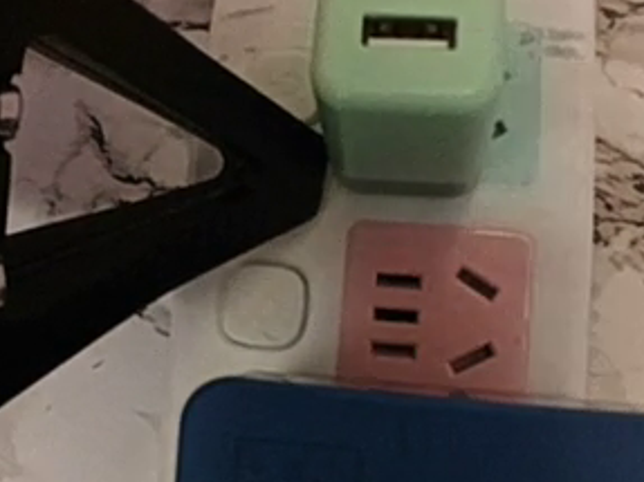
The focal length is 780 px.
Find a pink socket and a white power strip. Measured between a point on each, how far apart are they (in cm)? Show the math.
Pink socket: pixel (438, 308), depth ≈ 13.7 cm
White power strip: pixel (568, 113), depth ≈ 14.2 cm
Difference in the image plane ≈ 4.5 cm
Depth difference = 14.2 − 13.7 = 0.5 cm
Straight-line distance = √(difference in the image plane² + depth difference²) = √(4.5² + 0.5²) = 4.5 cm
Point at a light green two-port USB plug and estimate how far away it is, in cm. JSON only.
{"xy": [409, 25], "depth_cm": 9.9}
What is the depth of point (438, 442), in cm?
7.7
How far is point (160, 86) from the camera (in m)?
0.10
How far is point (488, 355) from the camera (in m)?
0.14
